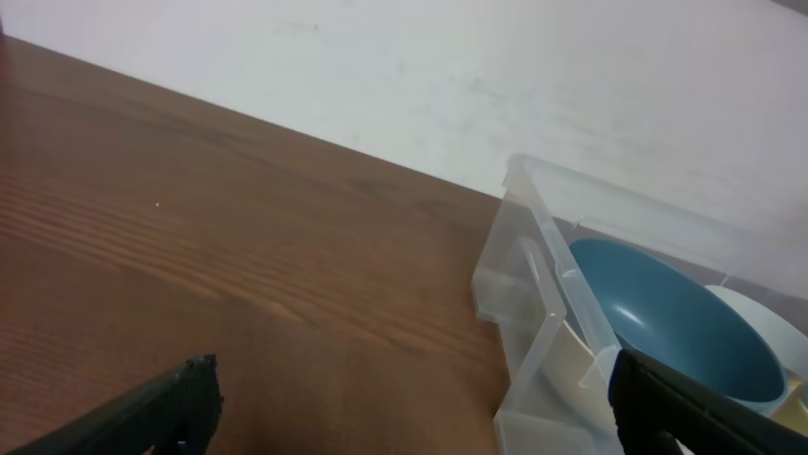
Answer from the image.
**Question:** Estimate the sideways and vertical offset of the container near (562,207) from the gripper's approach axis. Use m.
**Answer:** Aligning the claw with the container near (562,207) in the gripper's own frame takes 0.153 m to the right and 0.087 m down.

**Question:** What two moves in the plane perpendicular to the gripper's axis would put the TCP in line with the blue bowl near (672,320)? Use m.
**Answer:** It's 0.237 m to the right and 0.161 m down in the gripper's frame.

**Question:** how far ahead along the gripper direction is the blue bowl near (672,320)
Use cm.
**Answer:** I'd say 22.0 cm.

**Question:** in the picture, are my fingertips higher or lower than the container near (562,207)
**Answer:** The fingertips are lower in the picture.

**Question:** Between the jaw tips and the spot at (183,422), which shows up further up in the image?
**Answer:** The jaw tips are further up in the image.

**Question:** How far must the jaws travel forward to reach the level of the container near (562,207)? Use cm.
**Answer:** 30.1 cm or so.

